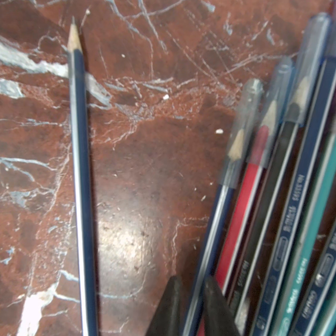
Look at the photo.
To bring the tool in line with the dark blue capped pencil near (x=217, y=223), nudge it right.
